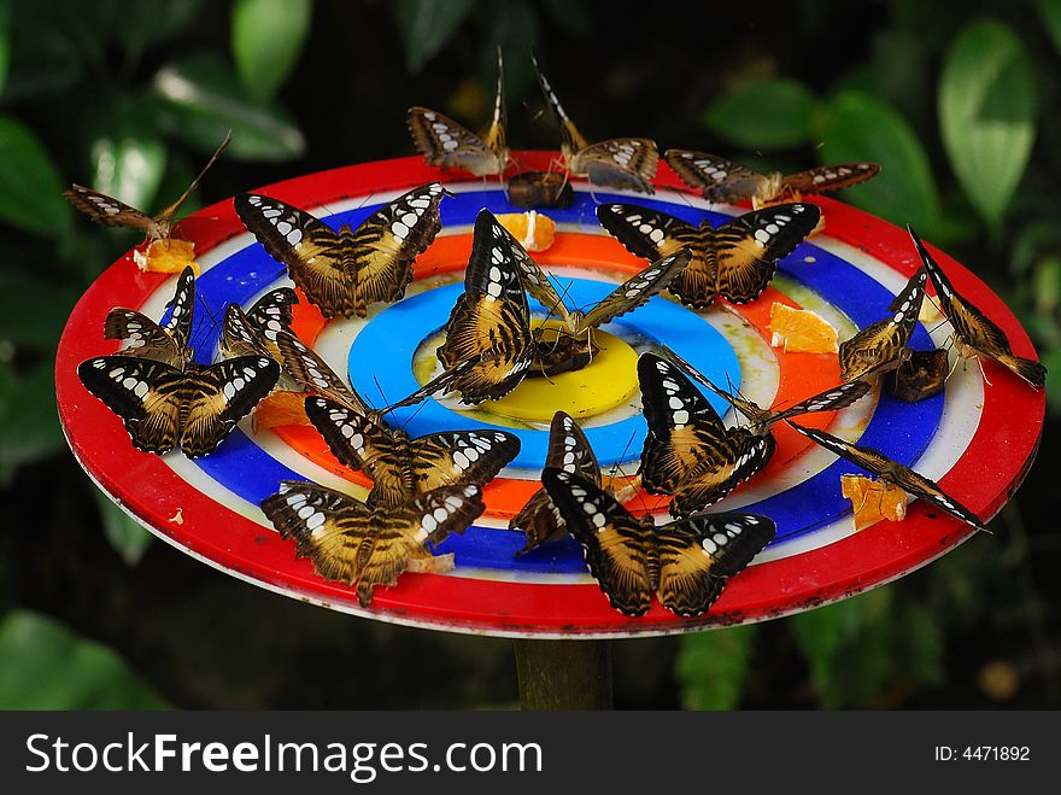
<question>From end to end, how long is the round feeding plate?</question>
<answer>402 mm.</answer>
